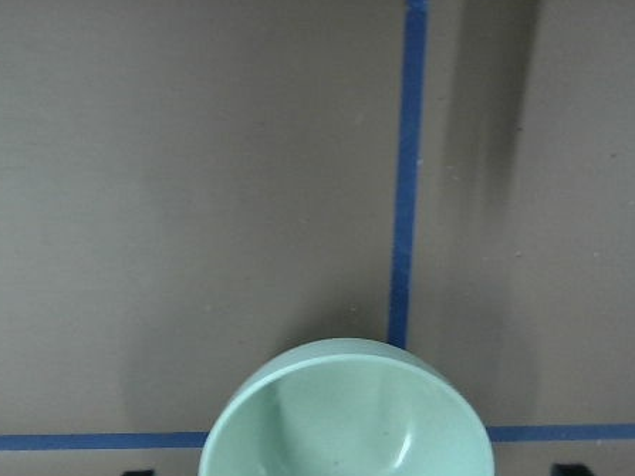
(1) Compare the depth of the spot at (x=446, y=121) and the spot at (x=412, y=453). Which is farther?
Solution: spot at (x=412, y=453)
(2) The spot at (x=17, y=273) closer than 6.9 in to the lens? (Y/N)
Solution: N.
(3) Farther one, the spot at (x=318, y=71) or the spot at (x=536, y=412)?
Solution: spot at (x=536, y=412)
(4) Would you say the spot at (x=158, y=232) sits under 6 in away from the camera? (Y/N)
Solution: N.
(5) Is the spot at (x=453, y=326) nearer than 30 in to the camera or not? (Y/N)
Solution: Y.
